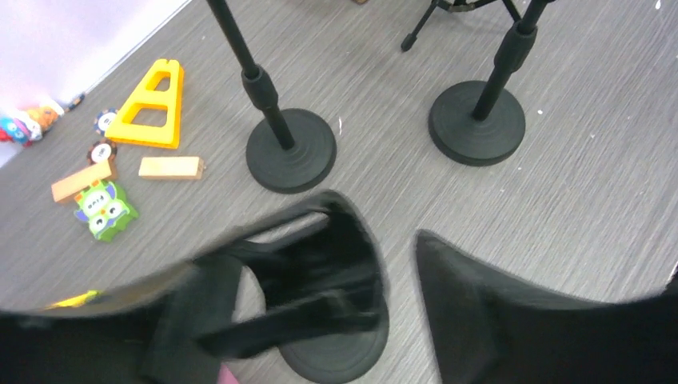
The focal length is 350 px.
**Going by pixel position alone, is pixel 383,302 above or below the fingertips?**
below

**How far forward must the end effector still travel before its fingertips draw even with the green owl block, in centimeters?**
15.9

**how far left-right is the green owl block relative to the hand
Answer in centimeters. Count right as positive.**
-26.8

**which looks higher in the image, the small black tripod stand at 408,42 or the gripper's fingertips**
the small black tripod stand at 408,42

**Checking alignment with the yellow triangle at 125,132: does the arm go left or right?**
left

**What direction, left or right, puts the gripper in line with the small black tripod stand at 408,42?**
right

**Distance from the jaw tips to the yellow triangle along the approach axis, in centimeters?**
26.1

